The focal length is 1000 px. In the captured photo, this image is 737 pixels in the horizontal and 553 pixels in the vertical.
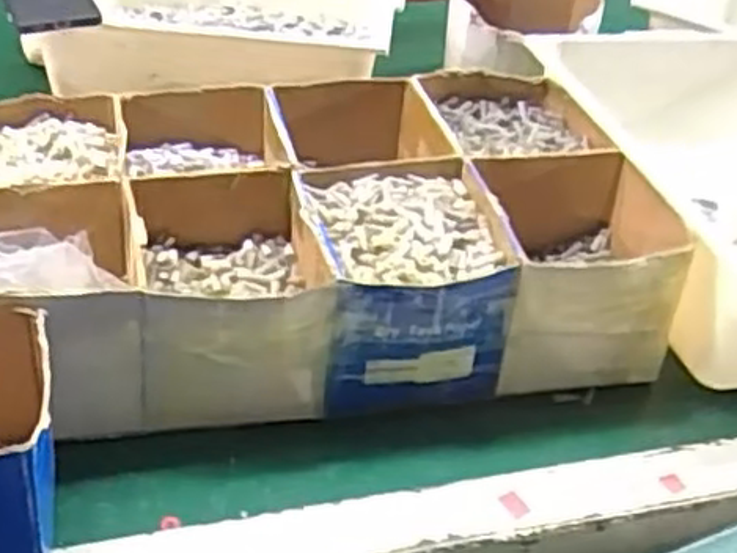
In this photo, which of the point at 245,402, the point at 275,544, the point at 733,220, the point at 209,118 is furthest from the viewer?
the point at 733,220

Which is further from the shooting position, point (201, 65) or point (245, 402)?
point (201, 65)

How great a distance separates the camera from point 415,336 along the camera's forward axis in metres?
0.655

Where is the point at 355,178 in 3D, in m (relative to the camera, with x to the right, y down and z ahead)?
(-0.011, -0.071, 0.726)

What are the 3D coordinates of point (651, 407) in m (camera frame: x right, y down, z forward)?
(0.201, 0.094, 0.743)

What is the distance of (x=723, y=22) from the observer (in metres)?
1.035

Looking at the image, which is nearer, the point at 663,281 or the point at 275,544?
the point at 275,544

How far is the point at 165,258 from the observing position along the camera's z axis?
711mm

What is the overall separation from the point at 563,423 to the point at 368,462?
0.144 meters

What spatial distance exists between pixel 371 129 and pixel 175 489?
1.134ft

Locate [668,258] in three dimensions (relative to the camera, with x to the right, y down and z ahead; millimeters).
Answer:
(194, -12, 675)

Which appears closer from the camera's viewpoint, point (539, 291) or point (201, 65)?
point (539, 291)

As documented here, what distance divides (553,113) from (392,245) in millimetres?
259

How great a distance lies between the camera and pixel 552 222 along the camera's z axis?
80.6 cm

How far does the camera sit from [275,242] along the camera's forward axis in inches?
28.80

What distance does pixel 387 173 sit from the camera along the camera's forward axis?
73.2 cm

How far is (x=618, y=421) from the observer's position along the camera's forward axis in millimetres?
723

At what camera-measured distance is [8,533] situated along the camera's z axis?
0.497m

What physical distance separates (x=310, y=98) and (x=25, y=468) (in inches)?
17.09

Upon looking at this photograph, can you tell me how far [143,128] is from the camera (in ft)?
2.644

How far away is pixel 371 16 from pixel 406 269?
1.697ft

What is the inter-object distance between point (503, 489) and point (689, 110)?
0.516 metres

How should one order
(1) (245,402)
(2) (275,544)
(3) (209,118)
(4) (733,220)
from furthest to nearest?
(4) (733,220) > (3) (209,118) > (1) (245,402) > (2) (275,544)
